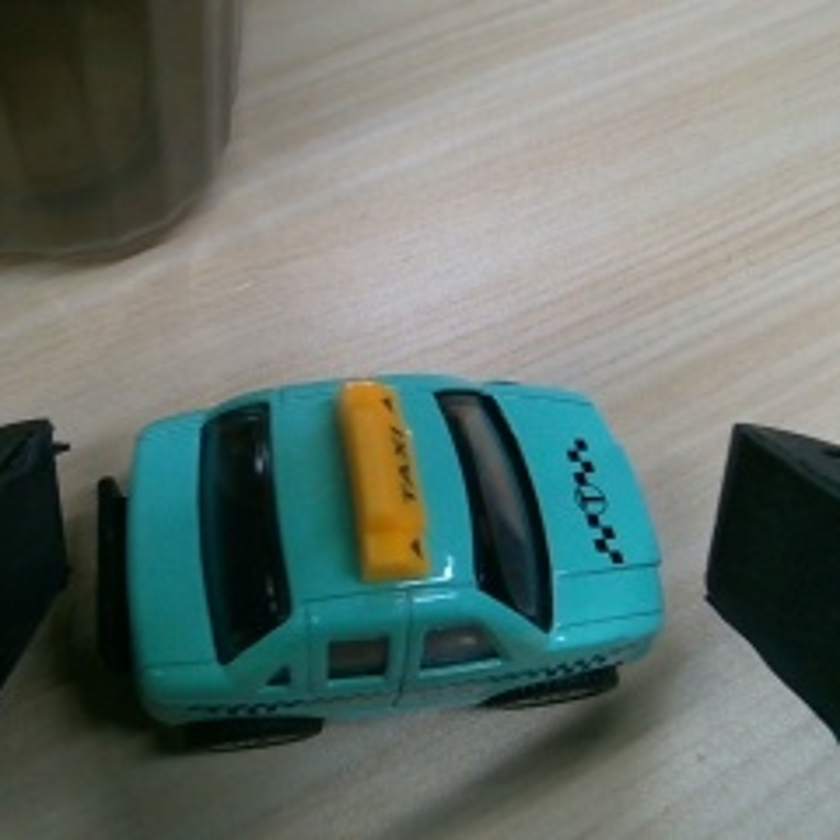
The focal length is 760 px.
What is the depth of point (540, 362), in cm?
12.6
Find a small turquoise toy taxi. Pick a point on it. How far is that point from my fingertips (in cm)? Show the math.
Where the fingertips would meet: at (383, 470), depth ≈ 11.4 cm
Small turquoise toy taxi: at (390, 544), depth ≈ 7.2 cm
Ahead = object depth - fingertip depth = 7.2 - 11.4 = -4.2 cm
Right of the fingertips ≈ -0.3 cm
Down from the fingertips ≈ 0.4 cm
Distance = sqrt(ahead^2 + right^2 + down^2) = sqrt((-4.2)^2 + (-0.3)^2 + 0.4^2) = 4.2 cm
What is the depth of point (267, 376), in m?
0.123
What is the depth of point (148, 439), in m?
0.090
